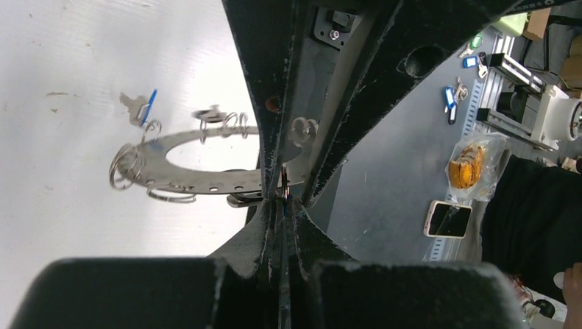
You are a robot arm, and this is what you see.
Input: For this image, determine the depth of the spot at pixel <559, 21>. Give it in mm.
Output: About 2616 mm from the camera.
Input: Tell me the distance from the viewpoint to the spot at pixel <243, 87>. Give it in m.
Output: Somewhere near 0.410 m.
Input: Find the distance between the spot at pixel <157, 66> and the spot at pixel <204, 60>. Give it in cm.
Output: roughly 5.4 cm
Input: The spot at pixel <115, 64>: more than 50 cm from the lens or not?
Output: No
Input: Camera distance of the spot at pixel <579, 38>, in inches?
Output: 119.9 in or so.
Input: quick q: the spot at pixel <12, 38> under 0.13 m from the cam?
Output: No
